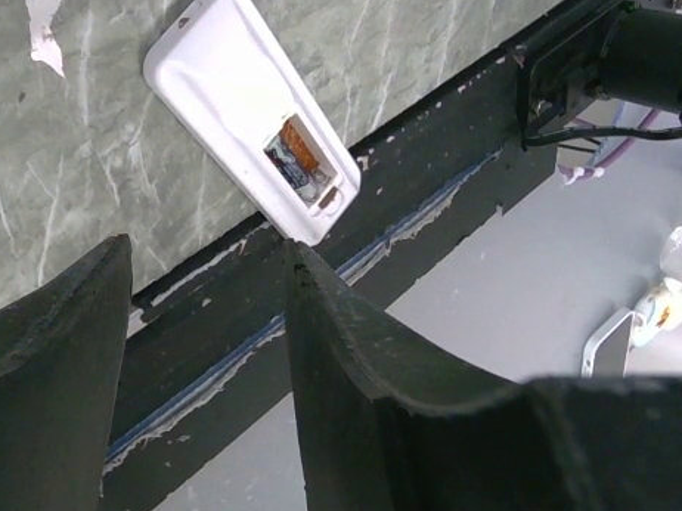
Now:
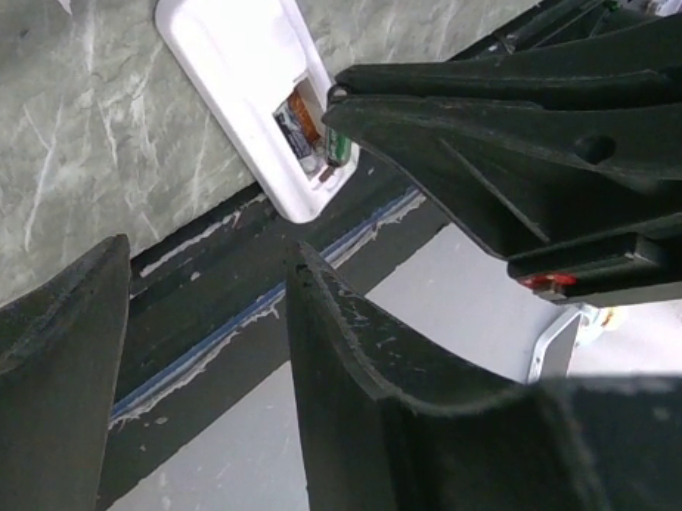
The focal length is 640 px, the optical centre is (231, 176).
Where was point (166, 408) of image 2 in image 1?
[187, 426]
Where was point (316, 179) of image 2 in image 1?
[316, 206]
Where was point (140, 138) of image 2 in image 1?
[140, 180]
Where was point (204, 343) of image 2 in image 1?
[221, 364]
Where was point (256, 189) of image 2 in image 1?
[259, 218]
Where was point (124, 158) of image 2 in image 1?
[126, 200]
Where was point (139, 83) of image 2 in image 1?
[134, 131]
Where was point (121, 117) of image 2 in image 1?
[120, 163]
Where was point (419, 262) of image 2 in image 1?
[442, 274]
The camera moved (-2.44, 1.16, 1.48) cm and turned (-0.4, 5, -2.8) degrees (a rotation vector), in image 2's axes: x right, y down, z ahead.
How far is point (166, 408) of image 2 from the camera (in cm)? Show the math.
Same point in image 1: (187, 426)
Lens distortion: small
Corrected for the turn = (187, 426) rotated by (0.4, -5, 2.8) degrees = (118, 420)
Disparity in x = 118 - 166 = -48 px
Pixels from centre = 118 - 231 = -113 px
Depth = (focal length × move right - pixels from centre × move ahead) / disparity = (640 × (-2.44) - (-113) × 1.48) / (-48) = (-1561.6 - (-167.24)) / (-48) = -1394.36 / (-48) = 29.0 cm
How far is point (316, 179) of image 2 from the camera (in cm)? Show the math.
Same point in image 1: (316, 206)
Lens distortion: small
Corrected for the turn = (316, 206) rotated by (0.4, -5, 2.8) degrees = (258, 204)
Disparity in x = 258 - 316 = -58 px
Pixels from centre = 258 - 231 = 27 px
Depth = (focal length × move right - pixels from centre × move ahead) / disparity = (640 × (-2.44) - 27 × 1.48) / (-58) = (-1561.6 - 39.96) / (-58) = -1601.56 / (-58) = 27.6 cm
